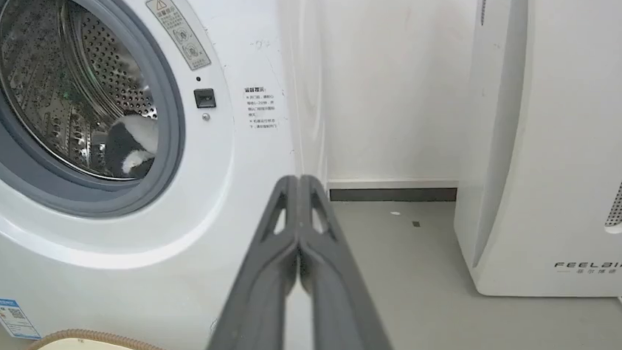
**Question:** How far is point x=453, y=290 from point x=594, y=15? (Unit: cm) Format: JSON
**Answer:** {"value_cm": 53.2}

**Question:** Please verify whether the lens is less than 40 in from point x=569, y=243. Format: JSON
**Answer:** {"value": true}

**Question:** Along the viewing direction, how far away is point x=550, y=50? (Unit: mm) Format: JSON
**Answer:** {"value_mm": 469}

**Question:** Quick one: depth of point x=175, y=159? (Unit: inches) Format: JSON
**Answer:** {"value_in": 17.7}

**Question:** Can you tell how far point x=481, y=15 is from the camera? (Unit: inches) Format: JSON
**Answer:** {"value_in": 23.5}

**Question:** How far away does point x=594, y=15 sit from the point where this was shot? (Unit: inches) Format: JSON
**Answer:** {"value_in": 17.5}

